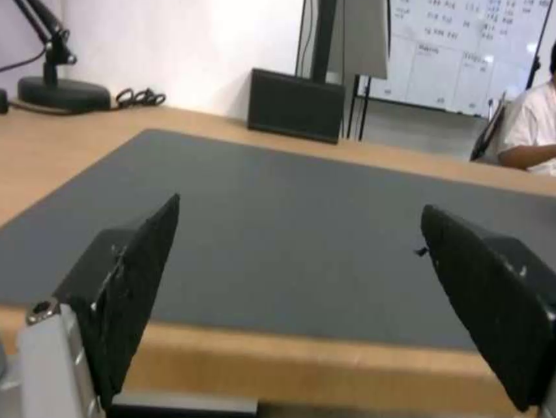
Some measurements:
[INFO] depth at the spot at pixel x=428, y=85: 2842 mm.
[INFO] the spot at pixel x=88, y=188/the spot at pixel x=302, y=354 farther from lens: The spot at pixel x=88, y=188.
[INFO] sensor-to-spot at pixel x=90, y=230 distance: 230 mm.
[INFO] the spot at pixel x=452, y=202 distance from viewpoint: 458 mm.
